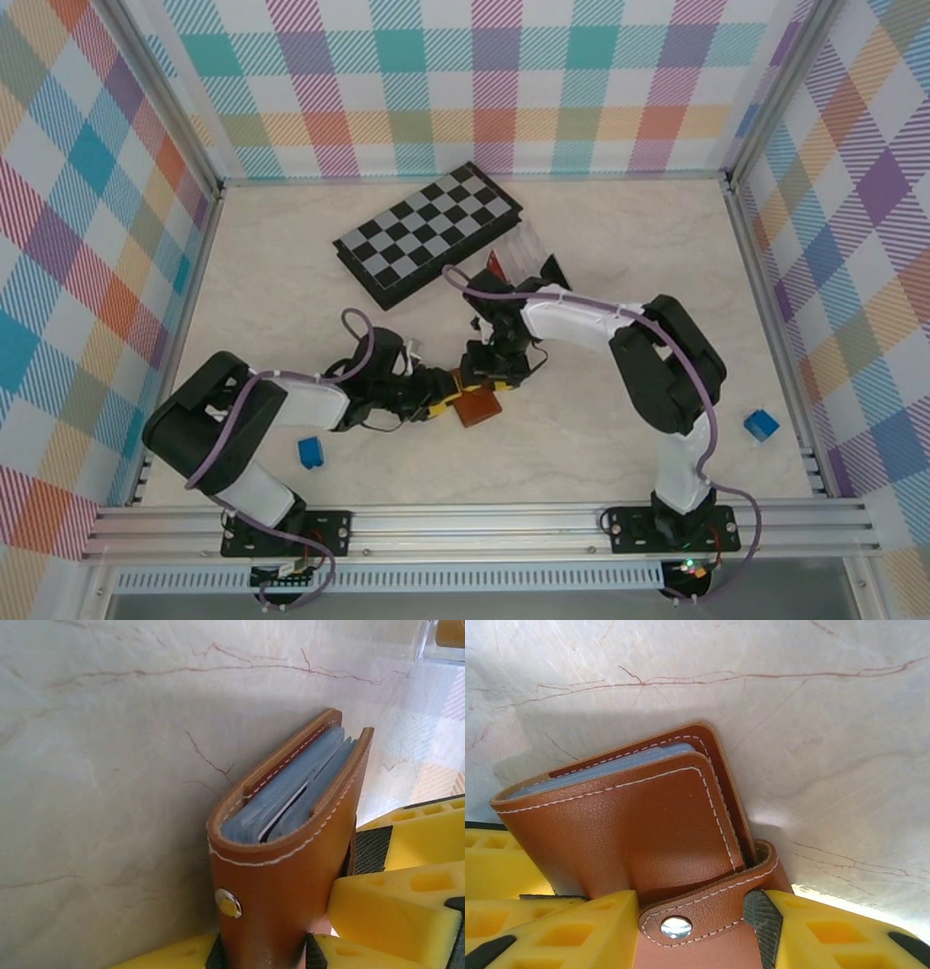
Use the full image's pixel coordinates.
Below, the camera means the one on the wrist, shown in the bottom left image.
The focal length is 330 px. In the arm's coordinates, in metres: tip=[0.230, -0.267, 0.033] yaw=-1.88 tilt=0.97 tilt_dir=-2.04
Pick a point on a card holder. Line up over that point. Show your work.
Card holder: pixel (286, 875)
Going straight down, the gripper lands at: (266, 951)
Gap right in the picture ≈ -0.004 m
Gap up in the picture ≈ 0.035 m
Picture right, in the arm's axes = (cos(yaw), sin(yaw)) = (cos(-1.88), sin(-1.88)) = (-0.304, -0.953)
Picture up, in the arm's axes = (-sin(yaw), cos(yaw)) = (0.953, -0.304)
Move = gap right × picture right + gap up × picture up = -0.004 × (-0.304, -0.953) + 0.035 × (0.953, -0.304) = (0.035, -0.007) m
New position = tip + move = (0.230, -0.267) + (0.035, -0.007) = (0.265, -0.274) m
Distance to move = √(0.035² + (-0.007)²) = 0.036 m
Already lined up (within 0.02 m)? 0.036 ≥ 0.02, so no
